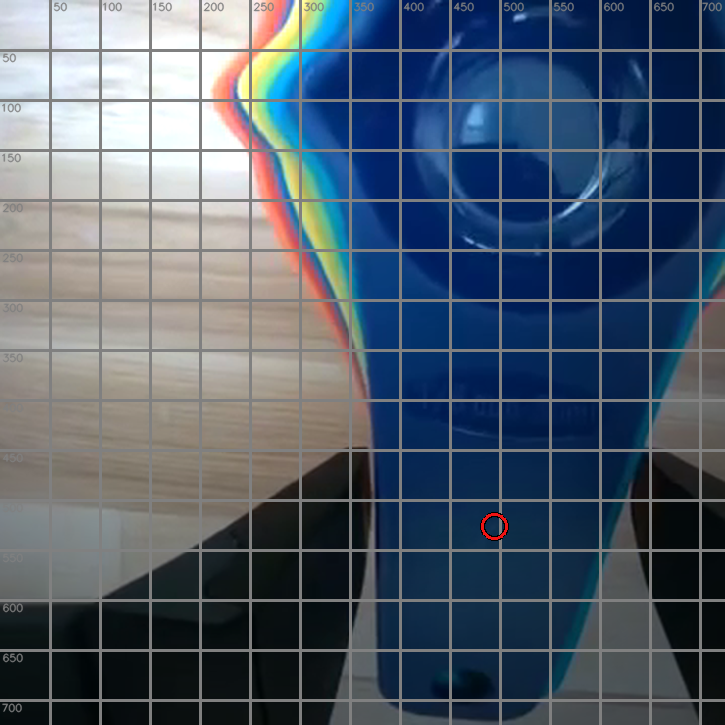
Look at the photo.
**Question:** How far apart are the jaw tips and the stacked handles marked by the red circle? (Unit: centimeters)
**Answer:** 1.6 centimeters

